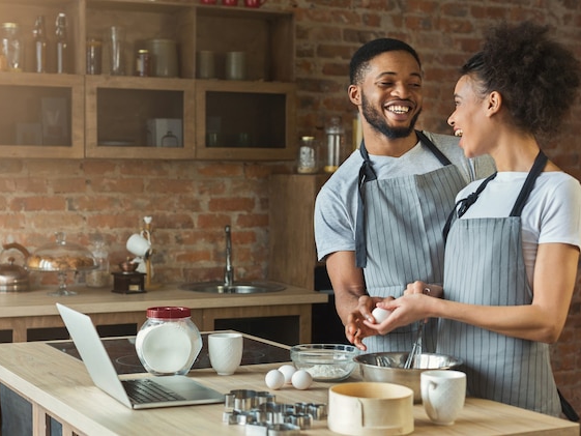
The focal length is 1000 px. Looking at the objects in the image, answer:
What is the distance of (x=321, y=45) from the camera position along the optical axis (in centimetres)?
539

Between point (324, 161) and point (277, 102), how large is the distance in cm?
44

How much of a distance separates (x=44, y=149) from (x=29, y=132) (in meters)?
0.11

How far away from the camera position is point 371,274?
3097 mm

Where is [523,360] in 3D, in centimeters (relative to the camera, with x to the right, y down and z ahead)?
(56, 35, 241)

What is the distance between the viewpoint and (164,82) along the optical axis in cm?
482

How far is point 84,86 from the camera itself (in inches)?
183

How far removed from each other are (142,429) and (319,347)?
0.71m

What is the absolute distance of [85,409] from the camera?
7.33 feet

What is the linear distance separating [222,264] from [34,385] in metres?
2.83

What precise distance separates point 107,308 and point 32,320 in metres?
0.32

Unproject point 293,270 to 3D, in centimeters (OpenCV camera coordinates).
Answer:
(2, 27, 511)

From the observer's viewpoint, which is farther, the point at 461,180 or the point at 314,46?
the point at 314,46

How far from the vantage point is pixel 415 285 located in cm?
250

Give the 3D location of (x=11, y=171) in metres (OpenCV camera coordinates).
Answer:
(-1.36, -0.23, 4.86)

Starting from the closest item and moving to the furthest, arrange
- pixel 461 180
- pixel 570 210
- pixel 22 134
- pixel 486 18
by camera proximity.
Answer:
pixel 570 210 → pixel 461 180 → pixel 22 134 → pixel 486 18

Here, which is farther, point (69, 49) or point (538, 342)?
point (69, 49)

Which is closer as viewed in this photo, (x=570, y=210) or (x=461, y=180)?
(x=570, y=210)

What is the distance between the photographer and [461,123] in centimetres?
255

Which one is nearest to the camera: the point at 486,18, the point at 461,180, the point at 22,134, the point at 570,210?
the point at 570,210

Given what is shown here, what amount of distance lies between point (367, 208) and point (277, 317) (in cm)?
178

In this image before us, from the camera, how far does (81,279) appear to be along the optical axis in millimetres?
4996

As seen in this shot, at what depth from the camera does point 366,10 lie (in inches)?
216
